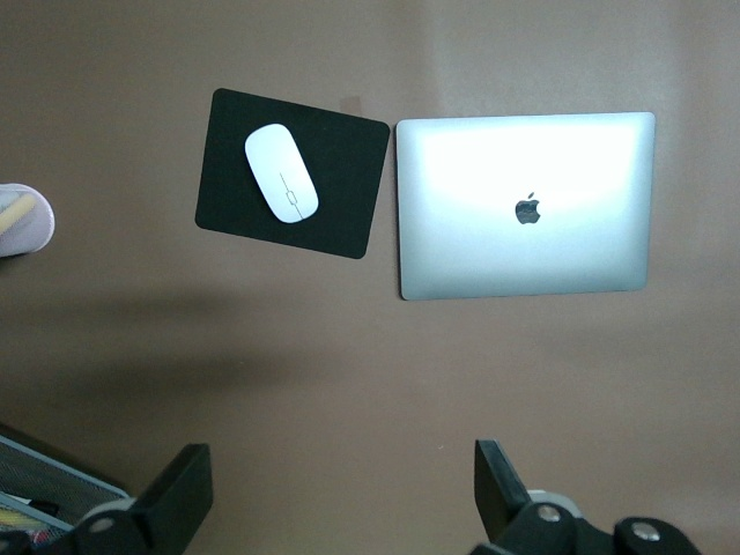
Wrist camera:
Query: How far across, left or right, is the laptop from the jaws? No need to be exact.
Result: 7 inches right
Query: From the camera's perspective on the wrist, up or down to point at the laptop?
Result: up
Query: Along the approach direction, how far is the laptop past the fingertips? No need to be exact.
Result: 15 inches
